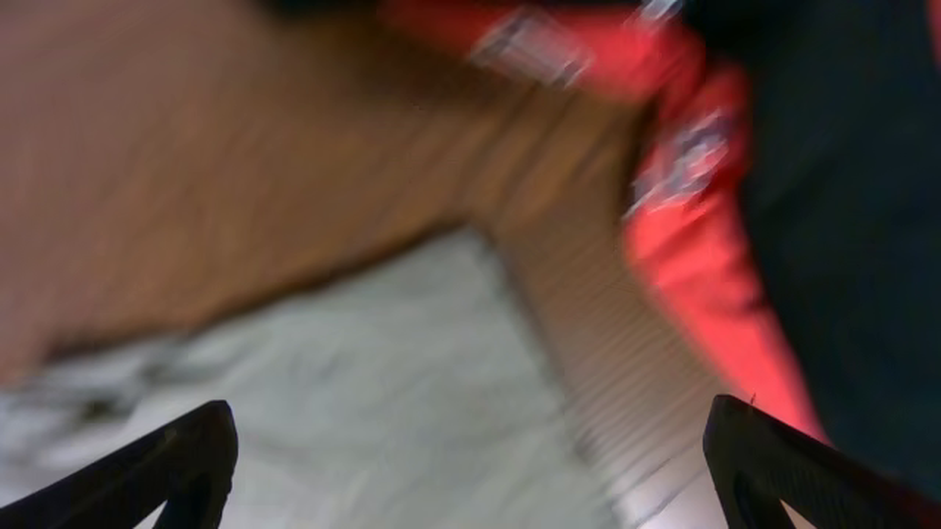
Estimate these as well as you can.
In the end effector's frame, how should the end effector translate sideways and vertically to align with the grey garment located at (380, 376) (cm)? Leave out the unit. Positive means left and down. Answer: 4.6, 8.7
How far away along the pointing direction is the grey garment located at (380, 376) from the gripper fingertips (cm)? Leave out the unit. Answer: 13.0
